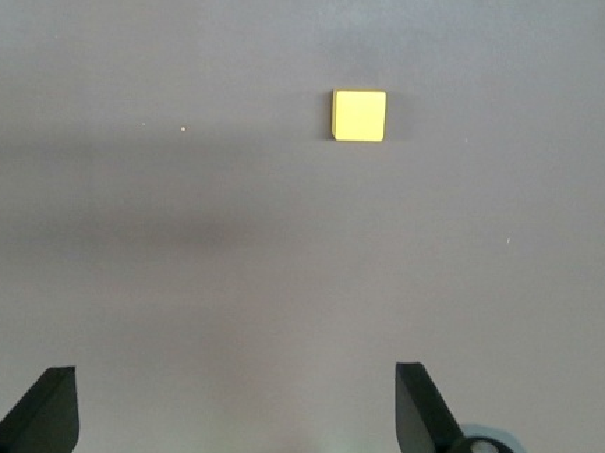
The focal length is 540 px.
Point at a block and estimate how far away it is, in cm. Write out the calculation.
Location: (360, 116)
Edges: (331, 115), (386, 115)
Apparent size = 386 - 331 = 55 px
Physical size ≈ 5.6 cm
Depth = focal length × physical size / apparent size = 540 × 5.6 / 55 = 55.0 cm
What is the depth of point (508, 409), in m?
0.665
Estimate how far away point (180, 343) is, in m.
0.664
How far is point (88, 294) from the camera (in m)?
0.655
